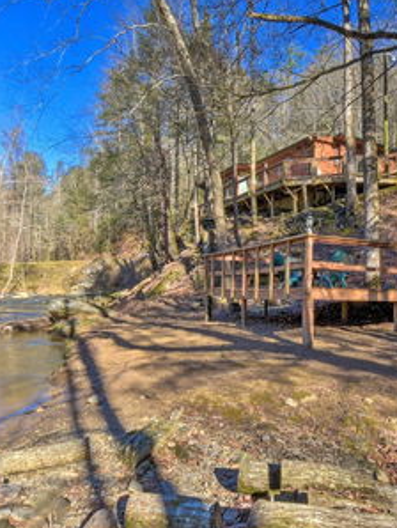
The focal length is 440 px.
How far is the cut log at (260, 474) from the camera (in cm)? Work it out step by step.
Opposite edges: (236, 476), (279, 476)
Real size ≈ 31.5 cm
Size in the image = 279 - 236 = 43 px
Depth = focal length × real size / size in the image = 440 × 31.5 / 43 = 322.3 cm
